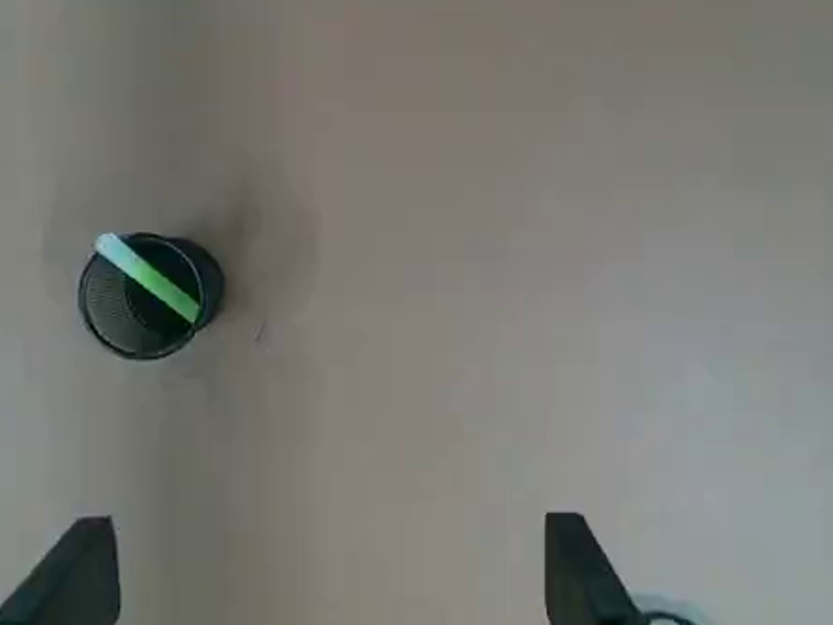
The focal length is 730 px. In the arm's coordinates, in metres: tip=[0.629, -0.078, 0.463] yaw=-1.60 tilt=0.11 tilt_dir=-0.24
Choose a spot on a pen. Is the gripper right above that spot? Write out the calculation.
Pen: at (150, 279)
Going straight down, the gripper lands at: (356, 325)
Error right in the image ≈ -0.148 m
Error up in the image ≈ 0.042 m
Image right, in the arm's axes = (cos(yaw), sin(yaw)) = (cos(-1.60), sin(-1.60)) = (-0.029, -1.000)
Image up, in the arm's axes = (-sin(yaw), cos(yaw)) = (1.000, -0.029)
Move = error right × image right + error up × image up = -0.148 × (-0.029, -1.000) + 0.042 × (1.000, -0.029) = (0.046, 0.147) m
Target = tip + move = (0.629, -0.078) + (0.046, 0.147) = (0.675, 0.069) m
Length of the move = √(0.046² + 0.147²) = 0.154 m
Lined up (within 0.02 m)? 0.154 ≥ 0.02, so no
